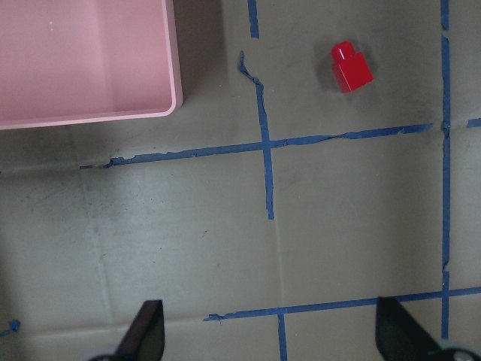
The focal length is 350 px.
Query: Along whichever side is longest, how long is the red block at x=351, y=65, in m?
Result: 0.058 m
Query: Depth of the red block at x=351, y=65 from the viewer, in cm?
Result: 41.4 cm
